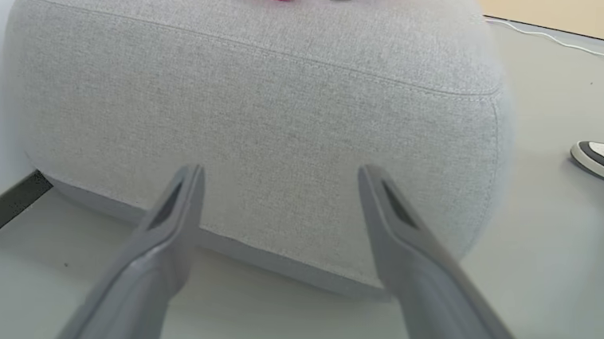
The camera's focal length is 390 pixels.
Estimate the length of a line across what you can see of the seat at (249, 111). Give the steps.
Real span ~ 52.2 cm
Edge pixels: (5, 108), (510, 116)
Span in pixels = sqrt((510 - 5)**2 + (116 - 108)**2) = 505 px
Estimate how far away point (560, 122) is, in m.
0.99
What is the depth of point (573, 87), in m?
1.20
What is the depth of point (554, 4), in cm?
163.0
